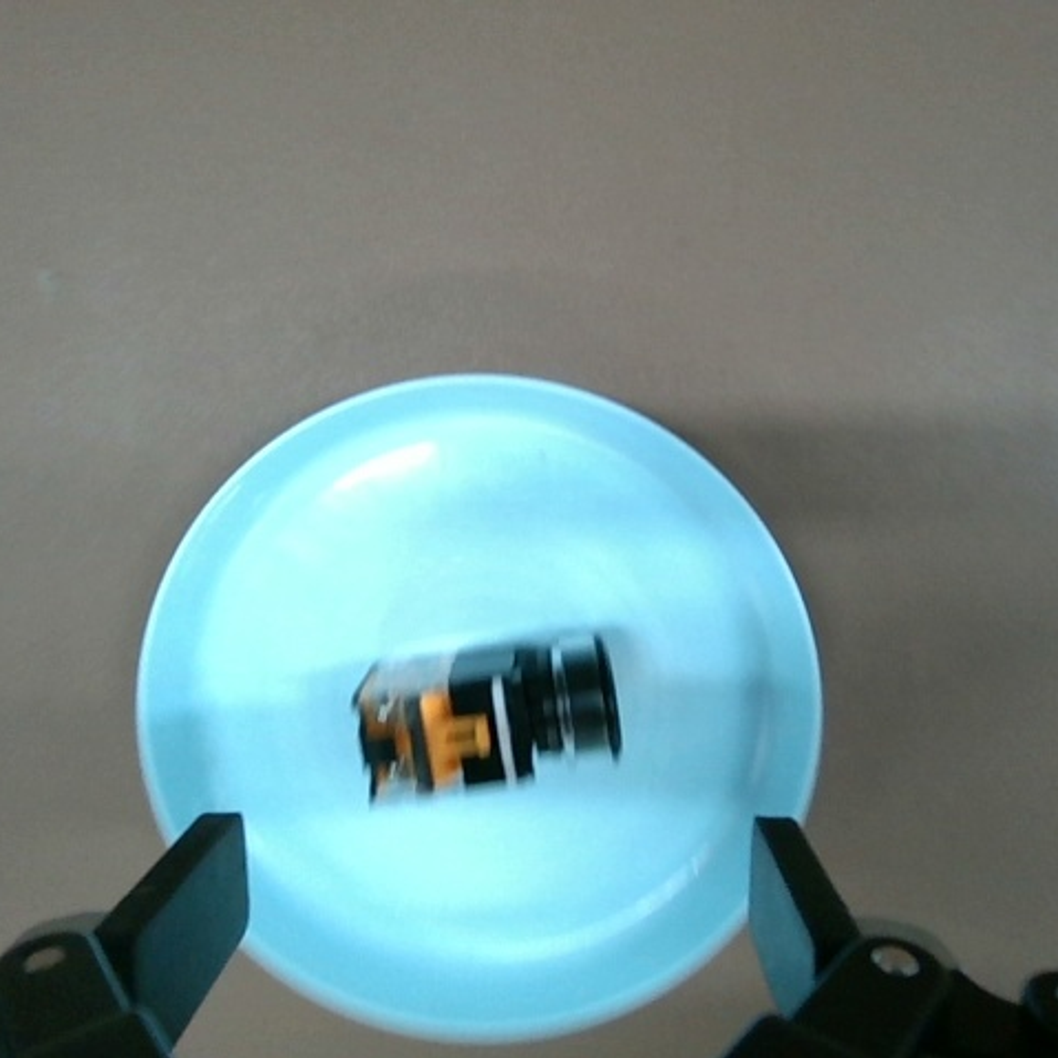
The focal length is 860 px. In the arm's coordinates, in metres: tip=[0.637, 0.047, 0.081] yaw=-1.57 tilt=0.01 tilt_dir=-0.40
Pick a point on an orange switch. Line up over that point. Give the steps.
Orange switch: at (491, 716)
Going straight down, the gripper lands at: (511, 765)
Gap right in the image ≈ -0.005 m
Gap up in the image ≈ 0.013 m
Image right, in the arm's axes = (cos(yaw), sin(yaw)) = (cos(-1.57), sin(-1.57)) = (0.001, -1.000)
Image up, in the arm's axes = (-sin(yaw), cos(yaw)) = (1.000, 0.001)
Move = gap right · image right + gap up · image up = -0.005 · (0.001, -1.000) + 0.013 · (1.000, 0.001) = (0.013, 0.005) m
Target = tip + move = (0.637, 0.047) + (0.013, 0.005) = (0.650, 0.052) m
Distance to move = √(0.013² + 0.005²) = 0.014 m
Lined up already (within 0.02 m)? 0.014 < 0.02, so yes
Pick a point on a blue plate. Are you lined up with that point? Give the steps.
Blue plate: at (482, 498)
Going straight down, the gripper lands at: (511, 765)
Gap right in the image ≈ -0.007 m
Gap up in the image ≈ 0.068 m
Image right, in the arm's axes = (cos(yaw), sin(yaw)) = (cos(-1.57), sin(-1.57)) = (0.001, -1.000)
Image up, in the arm's axes = (-sin(yaw), cos(yaw)) = (1.000, 0.001)
Move = gap right · image right + gap up · image up = -0.007 · (0.001, -1.000) + 0.068 · (1.000, 0.001) = (0.068, 0.007) m
Target = tip + move = (0.637, 0.047) + (0.068, 0.007) = (0.705, 0.054) m
Distance to move = √(0.068² + 0.007²) = 0.068 m
Lined up (within 0.02 m)? 0.068 ≥ 0.02, so no
